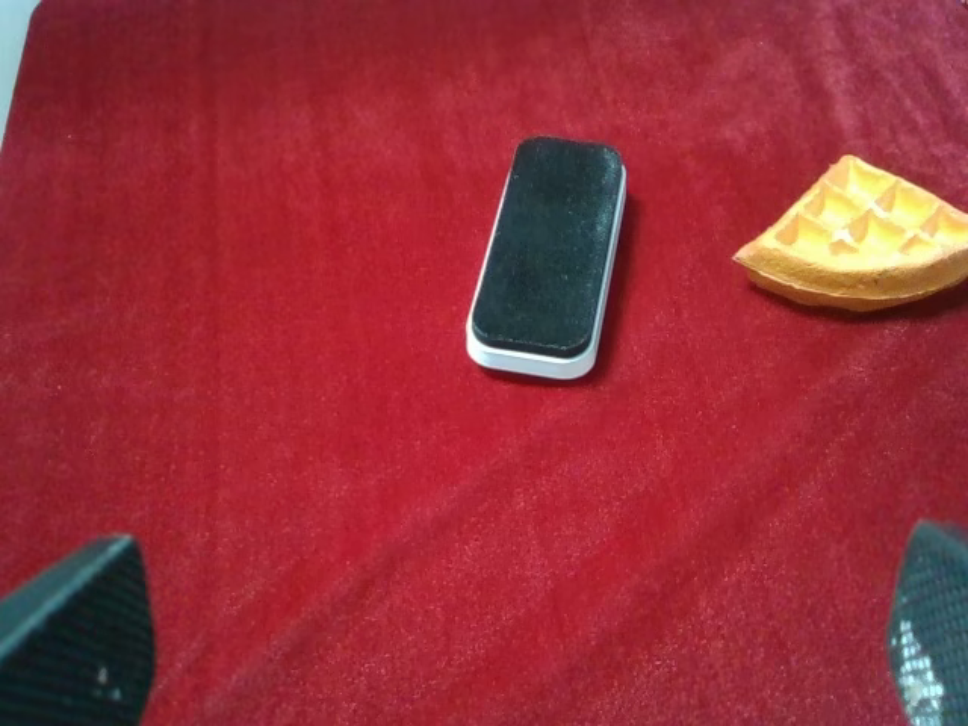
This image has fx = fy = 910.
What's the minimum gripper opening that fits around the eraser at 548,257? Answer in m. About 0.058 meters, judging by the image.
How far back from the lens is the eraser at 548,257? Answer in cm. 42.2 centimeters or so.
